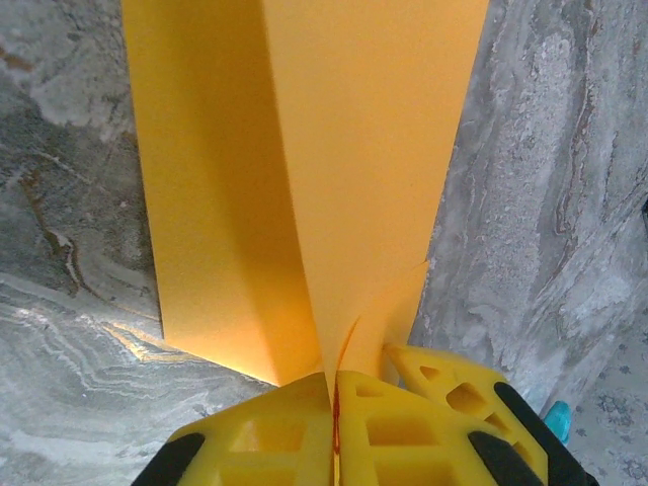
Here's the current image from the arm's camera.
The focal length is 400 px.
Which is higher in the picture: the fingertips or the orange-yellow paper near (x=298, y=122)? the orange-yellow paper near (x=298, y=122)
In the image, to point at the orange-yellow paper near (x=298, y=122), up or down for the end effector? up
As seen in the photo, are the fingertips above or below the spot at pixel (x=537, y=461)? above
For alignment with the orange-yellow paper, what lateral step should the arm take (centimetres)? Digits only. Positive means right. -0.8
